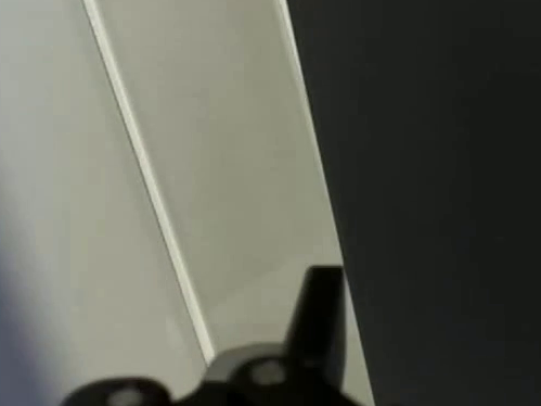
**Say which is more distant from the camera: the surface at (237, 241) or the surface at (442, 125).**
The surface at (237, 241)

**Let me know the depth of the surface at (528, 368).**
Around 8.2 inches

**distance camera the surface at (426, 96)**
Around 8.1 inches

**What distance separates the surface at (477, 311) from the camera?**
Around 8.6 inches

